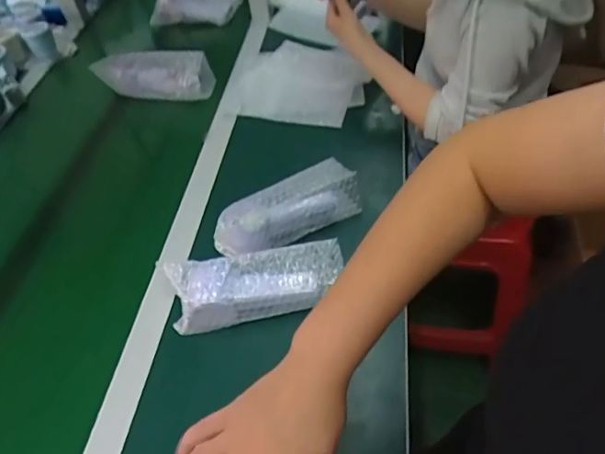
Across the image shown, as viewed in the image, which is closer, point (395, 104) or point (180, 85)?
point (395, 104)

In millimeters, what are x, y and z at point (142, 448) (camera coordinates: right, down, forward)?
(-166, 230, 546)

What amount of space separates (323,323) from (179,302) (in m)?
0.30

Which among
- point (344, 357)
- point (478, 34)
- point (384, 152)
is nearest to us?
point (344, 357)

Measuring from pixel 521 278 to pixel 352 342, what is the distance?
2.739ft

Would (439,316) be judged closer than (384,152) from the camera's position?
No

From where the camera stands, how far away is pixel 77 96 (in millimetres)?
1222

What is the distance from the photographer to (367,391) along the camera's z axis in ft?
1.82

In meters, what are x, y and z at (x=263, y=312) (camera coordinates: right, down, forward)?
(-0.046, 0.101, 0.616)

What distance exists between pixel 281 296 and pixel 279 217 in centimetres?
11.7

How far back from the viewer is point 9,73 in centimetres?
106.9

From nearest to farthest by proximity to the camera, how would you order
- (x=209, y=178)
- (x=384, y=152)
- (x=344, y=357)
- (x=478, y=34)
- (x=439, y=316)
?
(x=344, y=357) < (x=478, y=34) < (x=209, y=178) < (x=384, y=152) < (x=439, y=316)

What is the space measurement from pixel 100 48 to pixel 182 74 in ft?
1.56

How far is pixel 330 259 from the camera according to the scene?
617 mm

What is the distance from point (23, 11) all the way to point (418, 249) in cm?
126.8

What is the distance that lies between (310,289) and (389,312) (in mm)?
234

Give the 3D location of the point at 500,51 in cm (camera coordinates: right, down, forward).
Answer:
(28.8, -25.4, 73.2)

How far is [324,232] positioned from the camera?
726 millimetres

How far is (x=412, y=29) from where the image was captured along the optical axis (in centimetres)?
107.2

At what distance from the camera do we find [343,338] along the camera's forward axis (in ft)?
1.20

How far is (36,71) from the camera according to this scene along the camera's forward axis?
46.14 inches

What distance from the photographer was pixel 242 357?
613 millimetres

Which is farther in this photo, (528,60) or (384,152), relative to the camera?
(384,152)
